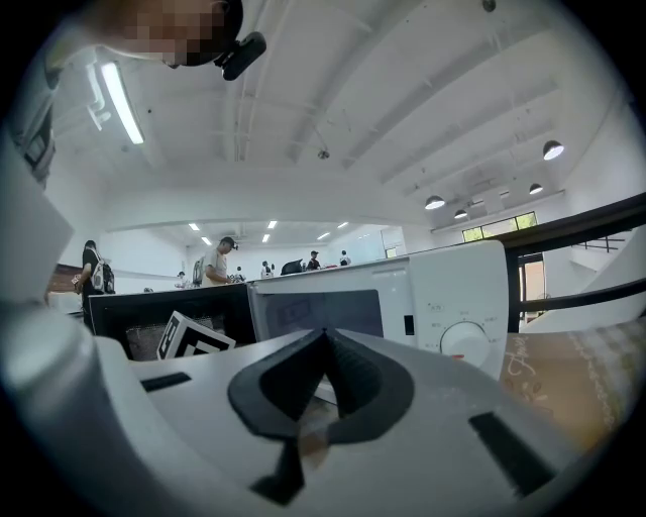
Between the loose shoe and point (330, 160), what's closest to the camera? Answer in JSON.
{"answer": null}

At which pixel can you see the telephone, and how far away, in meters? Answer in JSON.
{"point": null, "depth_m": null}

Find the distance between point (330, 218) and the camera. Give it in meters. A rough figure will do. Answer in JSON.
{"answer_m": 3.6}

Give a pixel on the control panel, and its distance along the optical axis in meters. Answer in JSON.
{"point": [458, 312], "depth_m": 0.1}

